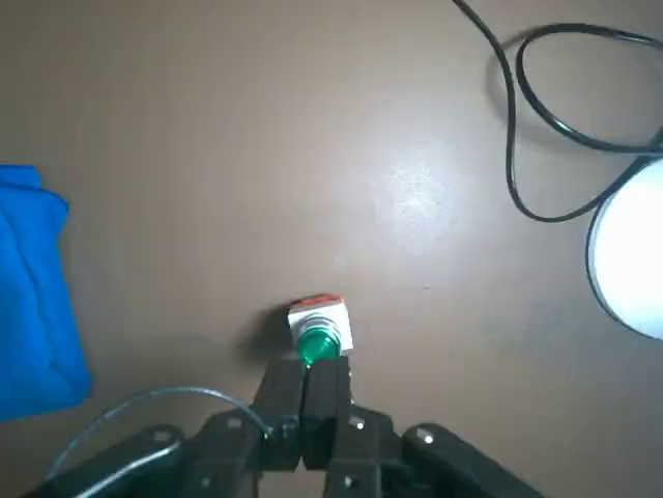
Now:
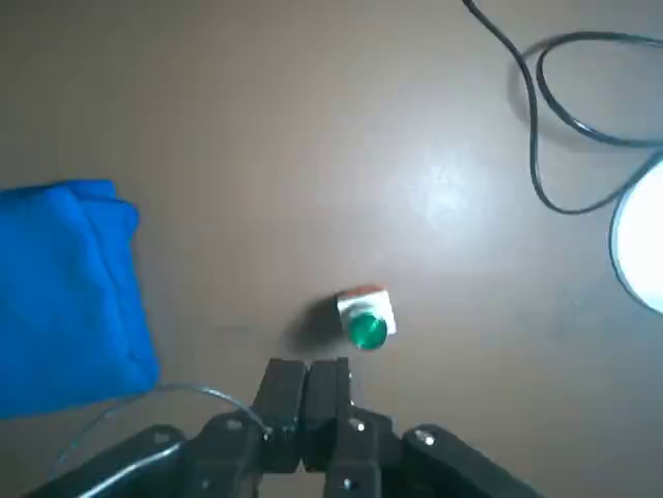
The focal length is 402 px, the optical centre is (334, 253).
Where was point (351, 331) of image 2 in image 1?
[301, 347]
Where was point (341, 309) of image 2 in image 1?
[292, 322]
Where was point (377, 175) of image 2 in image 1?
[339, 173]
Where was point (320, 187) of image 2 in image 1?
[275, 184]
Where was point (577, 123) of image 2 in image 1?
[558, 123]
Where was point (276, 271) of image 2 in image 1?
[224, 275]
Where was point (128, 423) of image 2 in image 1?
[56, 441]
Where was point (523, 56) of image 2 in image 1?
[503, 48]
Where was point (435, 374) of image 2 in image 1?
[397, 391]
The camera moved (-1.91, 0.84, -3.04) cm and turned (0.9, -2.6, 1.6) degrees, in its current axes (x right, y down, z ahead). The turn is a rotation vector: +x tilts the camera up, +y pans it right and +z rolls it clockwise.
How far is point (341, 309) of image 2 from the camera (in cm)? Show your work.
Same point in image 1: (292, 322)
Lens distortion: small
With the camera's turn undone = (292, 322) rotated by (-0.9, 2.6, -1.6) degrees = (312, 329)
Parallax in x = 312 − 341 = -29 px
Pixels from centre = 312 − 334 = -22 px
Depth = (focal length × move right − pixels from centre × move ahead) ÷ parallax = (402 × (-1.91) − (-22) × (-3.04)) ÷ (-29) = (-767.82 − 66.88) ÷ (-29) = -834.7 ÷ (-29) = 28.8 cm
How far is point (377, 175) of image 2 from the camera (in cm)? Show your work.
Same point in image 1: (339, 173)
Lens distortion: small
With the camera's turn undone = (339, 173) rotated by (-0.9, 2.6, -1.6) degrees = (355, 179)
Parallax in x = 355 − 377 = -22 px
Pixels from centre = 355 − 334 = 21 px
Depth = (focal length × move right − pixels from centre × move ahead) ÷ parallax = (402 × (-1.91) − 21 × (-3.04)) ÷ (-22) = (-767.82 − (-63.84)) ÷ (-22) = -703.98 ÷ (-22) = 32.0 cm
